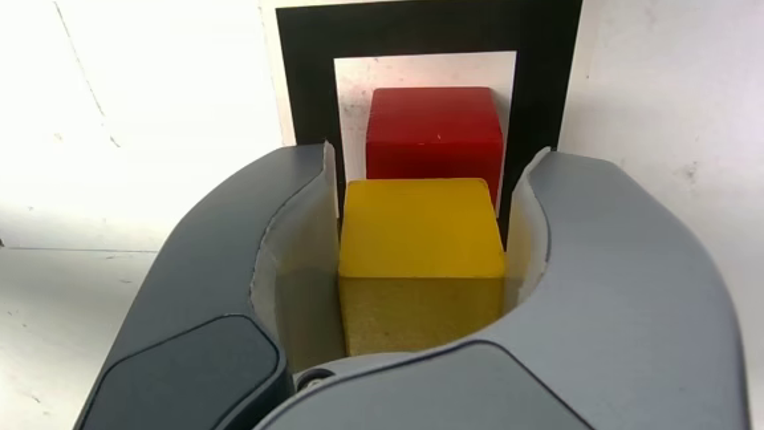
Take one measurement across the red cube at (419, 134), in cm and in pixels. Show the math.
Real size ≈ 4.1 cm
Endpoints: (367, 127), (502, 146)
Size in the image = √((502 − 367)² + (146 − 127)²) = 136 px
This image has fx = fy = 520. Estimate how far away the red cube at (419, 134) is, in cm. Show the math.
Distance from the camera = focal length × real size / size in the image = 520 × 4.1 / 136 = 15.7 cm
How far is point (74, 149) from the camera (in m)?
0.218
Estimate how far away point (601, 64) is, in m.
0.170
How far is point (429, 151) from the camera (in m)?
0.152
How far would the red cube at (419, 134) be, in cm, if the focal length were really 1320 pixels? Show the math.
Distance from the camera = focal length × real size / size in the image = 1320 × 4.1 / 136 = 39.8 cm
